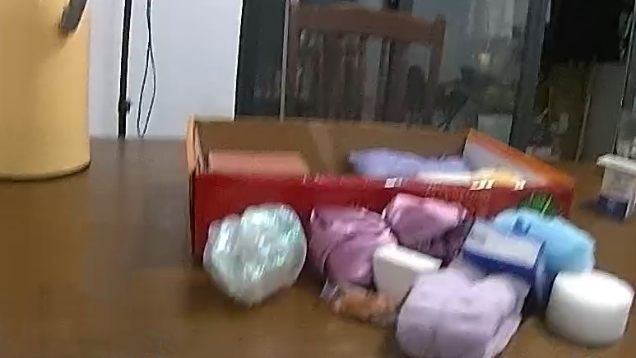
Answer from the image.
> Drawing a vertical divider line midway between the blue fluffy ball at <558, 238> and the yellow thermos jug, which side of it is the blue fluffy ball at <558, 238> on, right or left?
Right.
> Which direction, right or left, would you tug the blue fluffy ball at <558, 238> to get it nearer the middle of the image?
Left.
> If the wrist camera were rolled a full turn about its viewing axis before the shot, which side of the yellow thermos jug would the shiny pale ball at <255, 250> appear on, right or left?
Right.
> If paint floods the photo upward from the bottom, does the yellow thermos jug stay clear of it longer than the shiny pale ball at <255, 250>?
Yes.
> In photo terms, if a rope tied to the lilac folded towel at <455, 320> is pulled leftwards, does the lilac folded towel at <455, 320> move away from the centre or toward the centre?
Toward the centre.
